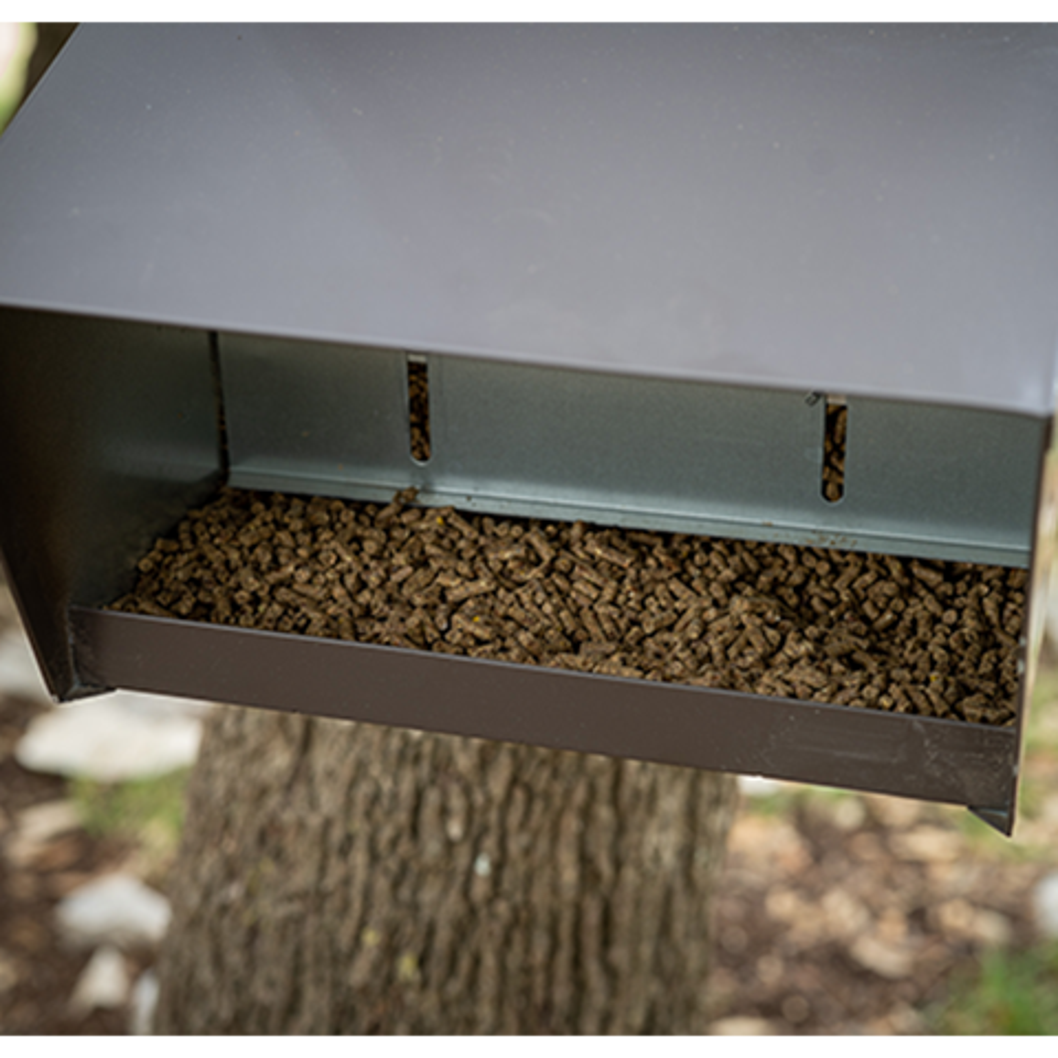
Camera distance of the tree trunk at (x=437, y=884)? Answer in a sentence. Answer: I'd say 98.5 centimetres.
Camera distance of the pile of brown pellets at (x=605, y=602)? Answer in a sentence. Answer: I'd say 80.0 centimetres.
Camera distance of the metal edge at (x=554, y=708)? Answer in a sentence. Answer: I'd say 75.3 centimetres.
